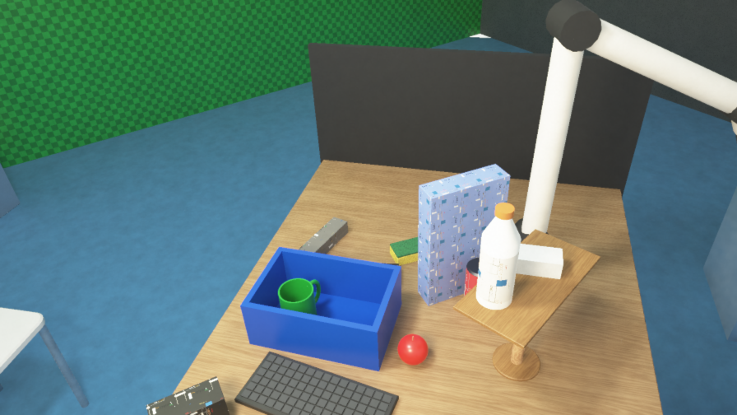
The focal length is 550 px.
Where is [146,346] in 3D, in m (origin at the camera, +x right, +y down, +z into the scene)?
(-0.923, 0.575, 2.263)

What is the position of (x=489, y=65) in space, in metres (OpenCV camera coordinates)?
(0.341, -0.399, 1.534)

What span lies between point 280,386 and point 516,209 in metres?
0.855

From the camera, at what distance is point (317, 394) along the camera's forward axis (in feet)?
3.555

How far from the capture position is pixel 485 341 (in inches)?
47.04

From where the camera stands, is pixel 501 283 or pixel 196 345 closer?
pixel 501 283

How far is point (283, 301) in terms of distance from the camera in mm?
1177

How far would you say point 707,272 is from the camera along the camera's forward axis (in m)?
2.429

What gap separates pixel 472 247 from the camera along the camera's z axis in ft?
4.066

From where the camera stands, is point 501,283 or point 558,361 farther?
point 558,361

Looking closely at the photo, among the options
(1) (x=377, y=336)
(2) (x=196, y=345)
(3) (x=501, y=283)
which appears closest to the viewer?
(3) (x=501, y=283)

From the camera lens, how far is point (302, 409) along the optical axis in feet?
3.475

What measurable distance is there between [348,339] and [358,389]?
3.86 inches

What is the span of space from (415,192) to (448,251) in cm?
49.1

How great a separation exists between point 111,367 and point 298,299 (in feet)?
4.361

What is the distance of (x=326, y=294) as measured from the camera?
4.367 ft

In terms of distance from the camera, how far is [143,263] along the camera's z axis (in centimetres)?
270.0

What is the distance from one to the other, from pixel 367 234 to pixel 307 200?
0.840 ft

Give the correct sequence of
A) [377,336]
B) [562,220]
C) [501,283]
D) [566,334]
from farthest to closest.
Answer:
[562,220] > [566,334] > [377,336] > [501,283]

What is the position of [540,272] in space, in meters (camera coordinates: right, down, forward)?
(0.319, 0.120, 1.010)

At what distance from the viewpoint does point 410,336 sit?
1142 millimetres

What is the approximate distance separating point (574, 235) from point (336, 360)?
746 mm
